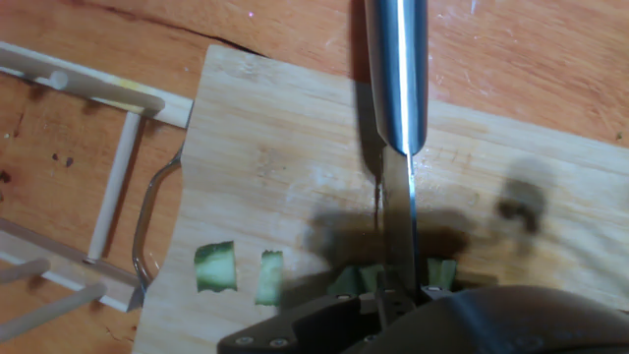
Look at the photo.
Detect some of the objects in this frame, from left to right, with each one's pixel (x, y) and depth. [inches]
- green cucumber piece: [214, 264], 11.2 in
- green cucumber piece: [269, 289], 11.0 in
- wooden cutting board: [284, 157], 11.0 in
- green cucumber piece: [350, 281], 10.7 in
- green cucumber piece: [369, 274], 10.7 in
- green cucumber piece: [441, 272], 10.3 in

